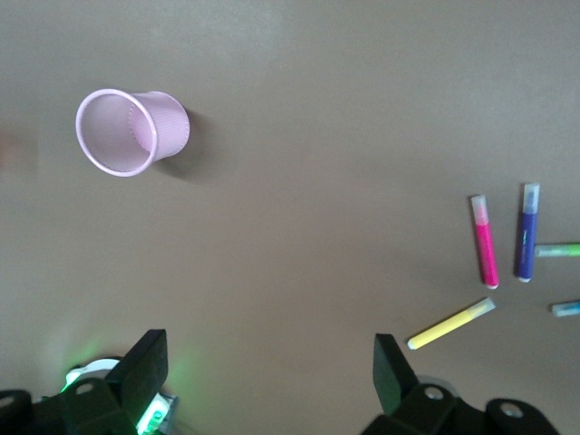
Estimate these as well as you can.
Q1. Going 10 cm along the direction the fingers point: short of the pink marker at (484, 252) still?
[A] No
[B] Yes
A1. [B] Yes

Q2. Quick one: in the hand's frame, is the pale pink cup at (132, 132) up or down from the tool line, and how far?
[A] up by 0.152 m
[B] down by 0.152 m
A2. [A] up by 0.152 m

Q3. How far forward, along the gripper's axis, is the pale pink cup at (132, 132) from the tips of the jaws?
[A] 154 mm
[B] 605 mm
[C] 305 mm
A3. [C] 305 mm

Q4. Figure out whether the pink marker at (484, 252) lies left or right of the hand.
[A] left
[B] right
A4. [B] right

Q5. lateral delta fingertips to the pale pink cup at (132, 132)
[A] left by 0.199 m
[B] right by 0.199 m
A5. [A] left by 0.199 m

